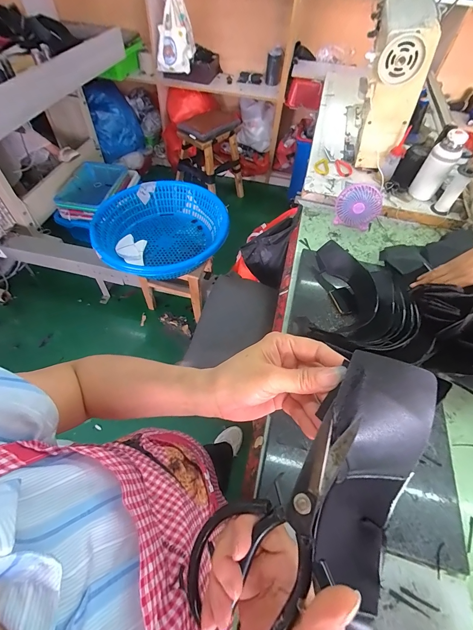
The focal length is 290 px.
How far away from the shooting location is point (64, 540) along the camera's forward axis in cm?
20.7

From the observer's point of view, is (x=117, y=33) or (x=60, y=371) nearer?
(x=60, y=371)

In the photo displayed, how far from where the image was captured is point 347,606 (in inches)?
6.62

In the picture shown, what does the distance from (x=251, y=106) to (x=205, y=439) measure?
6.880 feet

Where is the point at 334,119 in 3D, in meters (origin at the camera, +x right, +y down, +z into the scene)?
(0.445, -0.893, 1.294)

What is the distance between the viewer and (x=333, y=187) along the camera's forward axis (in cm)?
101.0

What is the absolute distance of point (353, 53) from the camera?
1.761 metres

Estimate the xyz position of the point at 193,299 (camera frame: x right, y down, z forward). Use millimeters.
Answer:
(-206, -81, 1402)

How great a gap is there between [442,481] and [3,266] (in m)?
2.089

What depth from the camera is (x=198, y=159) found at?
1.968 meters

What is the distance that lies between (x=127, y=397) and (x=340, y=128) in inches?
55.43

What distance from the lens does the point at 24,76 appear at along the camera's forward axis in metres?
1.353

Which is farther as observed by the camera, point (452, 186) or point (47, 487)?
point (452, 186)

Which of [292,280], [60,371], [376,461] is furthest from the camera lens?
[292,280]

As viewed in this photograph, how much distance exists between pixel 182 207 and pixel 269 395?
1279 millimetres

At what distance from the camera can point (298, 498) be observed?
0.713 ft

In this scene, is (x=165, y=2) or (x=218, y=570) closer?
(x=218, y=570)

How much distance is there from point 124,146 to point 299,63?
1.303m

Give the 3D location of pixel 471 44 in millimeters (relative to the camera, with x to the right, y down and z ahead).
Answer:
(1267, -1467, 1529)

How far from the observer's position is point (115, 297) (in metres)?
1.625

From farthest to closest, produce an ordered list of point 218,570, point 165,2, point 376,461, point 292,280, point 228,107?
point 228,107, point 165,2, point 292,280, point 376,461, point 218,570

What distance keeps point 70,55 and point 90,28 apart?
0.694 meters

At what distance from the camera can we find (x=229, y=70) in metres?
2.033
